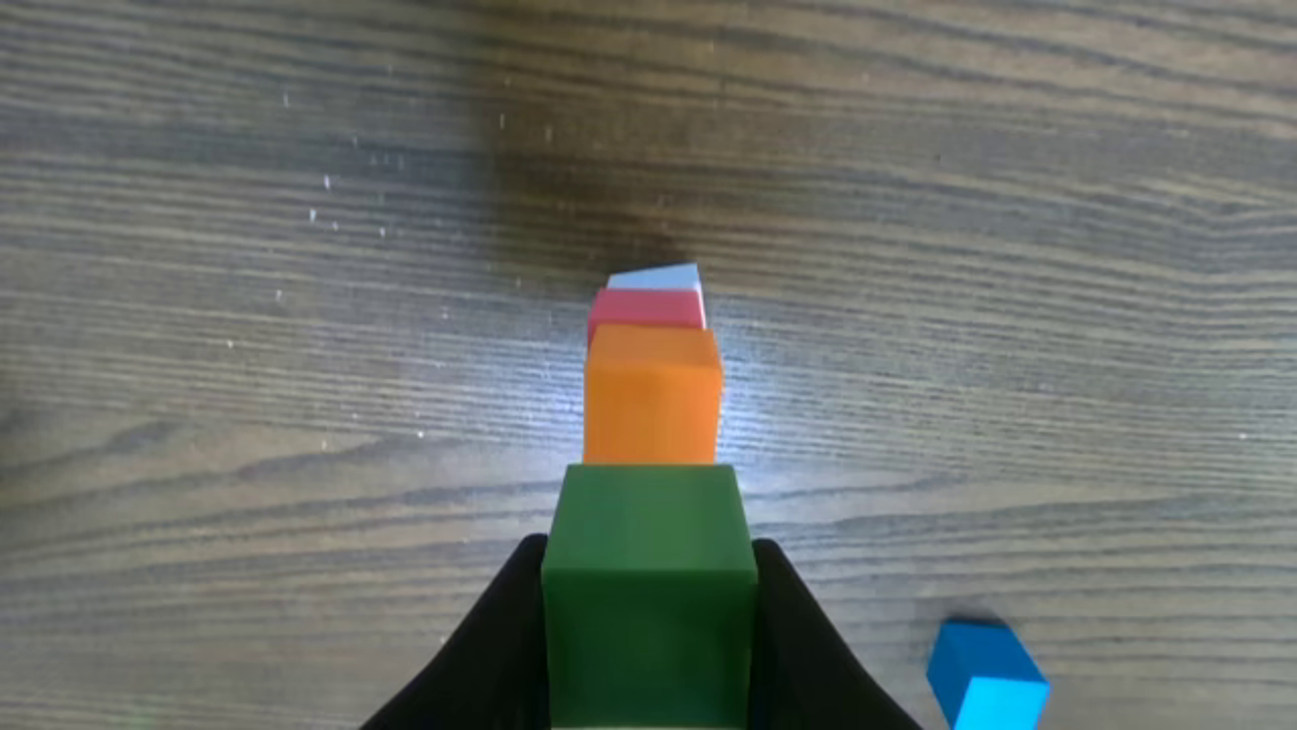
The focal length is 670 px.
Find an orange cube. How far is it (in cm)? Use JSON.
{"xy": [653, 396], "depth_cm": 12.7}
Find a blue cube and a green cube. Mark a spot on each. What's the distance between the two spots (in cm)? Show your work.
Blue cube: at (987, 676), depth ≈ 21.2 cm
Green cube: at (649, 578), depth ≈ 8.2 cm
Difference across the image ≈ 13.1 cm
Depth difference = 21.2 - 8.2 = 13.0 cm
Total distance = √(difference across the image² + depth difference²) = √(13.1² + 13.0²) = 18.5 cm
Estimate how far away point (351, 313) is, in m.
0.201
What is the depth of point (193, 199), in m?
0.191
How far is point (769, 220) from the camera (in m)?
0.189
